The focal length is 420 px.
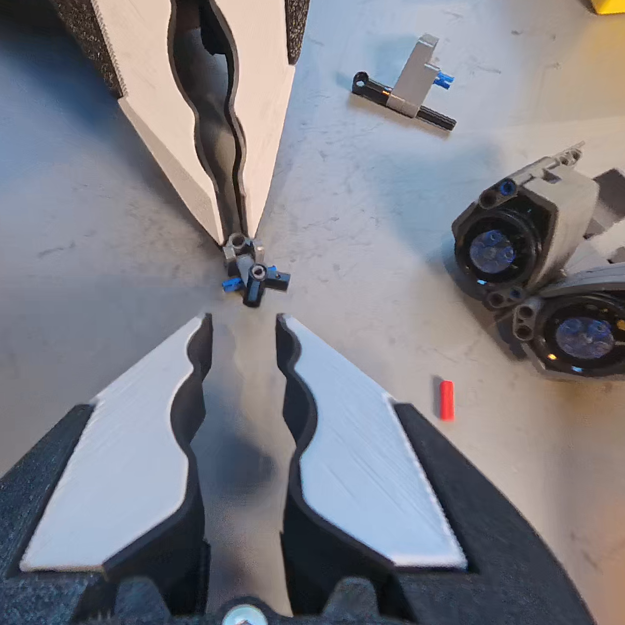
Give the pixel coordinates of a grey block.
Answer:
[406, 91]

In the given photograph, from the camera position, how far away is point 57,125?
19.7 cm

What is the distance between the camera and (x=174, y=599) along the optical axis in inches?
5.05

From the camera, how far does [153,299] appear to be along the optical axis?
0.561ft

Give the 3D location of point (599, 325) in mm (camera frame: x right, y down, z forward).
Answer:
(92, 6, 155)

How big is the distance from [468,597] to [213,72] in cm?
24.4

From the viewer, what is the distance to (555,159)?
7.48 inches

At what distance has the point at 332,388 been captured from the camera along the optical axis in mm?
100

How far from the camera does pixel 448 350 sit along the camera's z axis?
0.18m

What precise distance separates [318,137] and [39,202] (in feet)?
0.45

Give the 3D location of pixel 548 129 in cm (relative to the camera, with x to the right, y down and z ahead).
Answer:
(11.2, -8.8, 24.1)

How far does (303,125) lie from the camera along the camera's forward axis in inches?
8.66

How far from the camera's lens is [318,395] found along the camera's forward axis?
97mm
